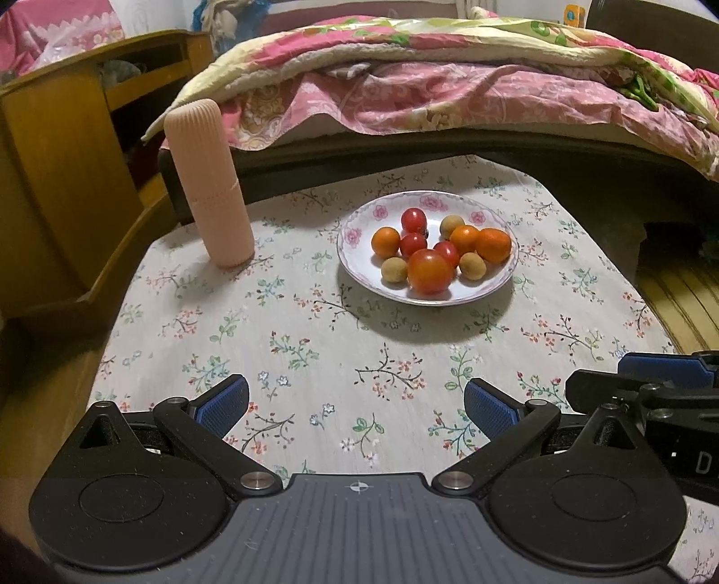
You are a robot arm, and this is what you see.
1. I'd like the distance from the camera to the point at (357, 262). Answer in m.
Around 0.342 m
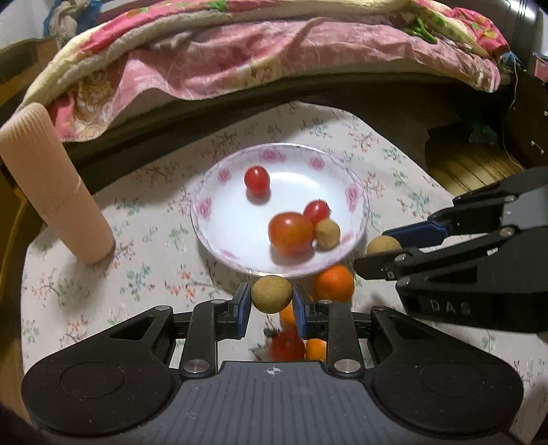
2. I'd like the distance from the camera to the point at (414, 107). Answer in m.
Around 0.533 m
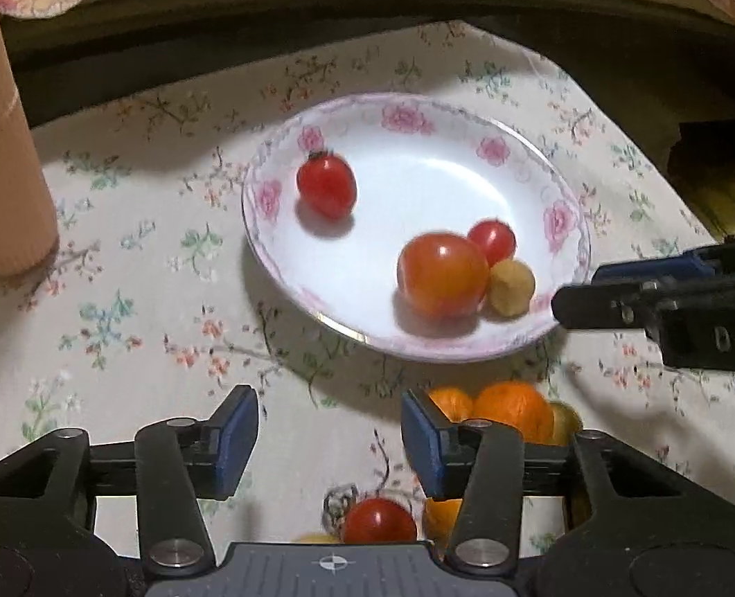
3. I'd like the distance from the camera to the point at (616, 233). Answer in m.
Around 0.319 m
